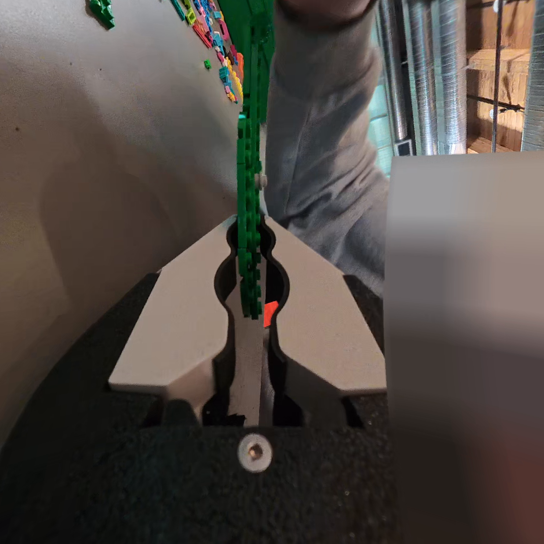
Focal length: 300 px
**I'd like to know which is nearer the camera: the point at (x=89, y=409) or the green studded plate assembly at (x=248, y=162). Reply in plain English.**
The point at (x=89, y=409) is closer to the camera.

**Give me the range from the camera to the point at (x=248, y=48). No need to be exact. Reply in plain English.**
13 cm from the camera.

**Tell me if the point at (x=30, y=239) is nearer to the camera than 4 cm.**
no

**the depth at the point at (x=364, y=350)? No need to be exact. Reply in plain English.**
It's roughly 8 cm from the lens.

**distance camera the point at (x=340, y=398)
No need to be exact. Reply in plain English.**
About 7 cm.

**Can you see whether the point at (x=106, y=346) or the point at (x=80, y=188) is farther from the camera? Reply in plain English.**
The point at (x=80, y=188) is deeper.

